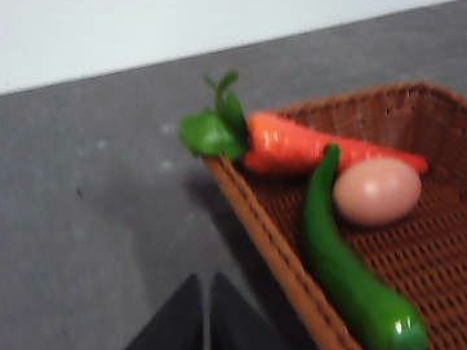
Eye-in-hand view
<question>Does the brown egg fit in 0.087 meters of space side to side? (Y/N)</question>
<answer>Y.</answer>
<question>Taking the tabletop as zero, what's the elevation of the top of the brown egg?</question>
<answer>It reaches 0.056 meters.</answer>
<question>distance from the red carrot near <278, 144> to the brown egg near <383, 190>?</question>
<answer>Around 0.076 meters, point to point.</answer>
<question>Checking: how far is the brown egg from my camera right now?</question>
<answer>Depth: 0.368 meters.</answer>
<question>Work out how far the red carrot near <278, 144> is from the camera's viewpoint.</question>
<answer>That's 0.400 meters.</answer>
